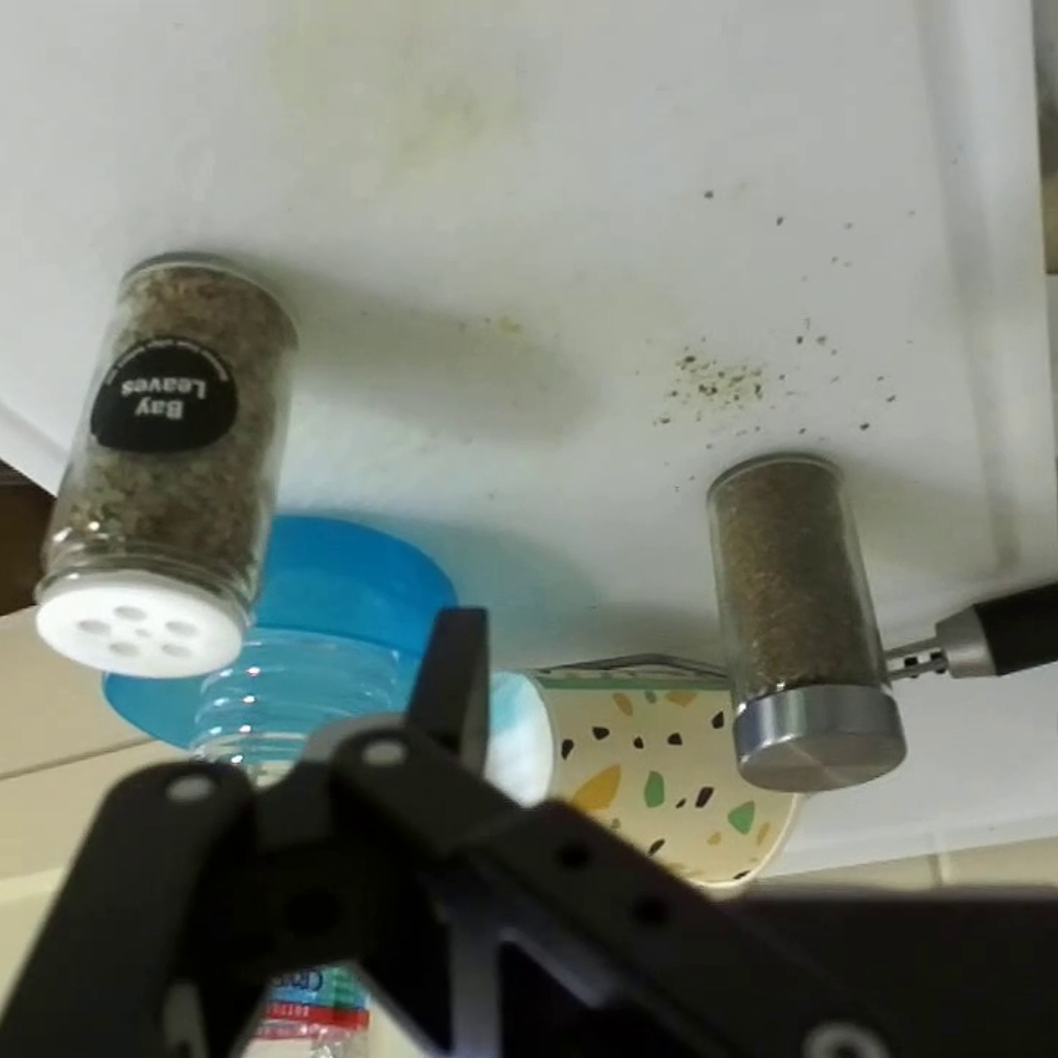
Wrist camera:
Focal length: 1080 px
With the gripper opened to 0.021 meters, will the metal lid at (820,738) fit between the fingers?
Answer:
No
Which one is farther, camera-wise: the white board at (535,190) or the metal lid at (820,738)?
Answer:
The metal lid
